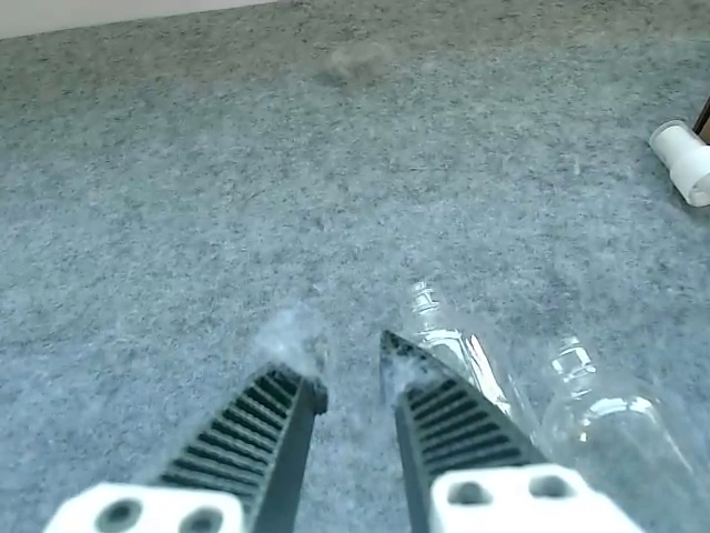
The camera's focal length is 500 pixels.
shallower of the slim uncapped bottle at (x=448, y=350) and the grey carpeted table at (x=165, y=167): slim uncapped bottle
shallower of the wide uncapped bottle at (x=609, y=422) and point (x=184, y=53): wide uncapped bottle at (x=609, y=422)
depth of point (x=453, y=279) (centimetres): 22
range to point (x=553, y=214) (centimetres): 24
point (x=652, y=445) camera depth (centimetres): 17
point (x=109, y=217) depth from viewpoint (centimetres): 27
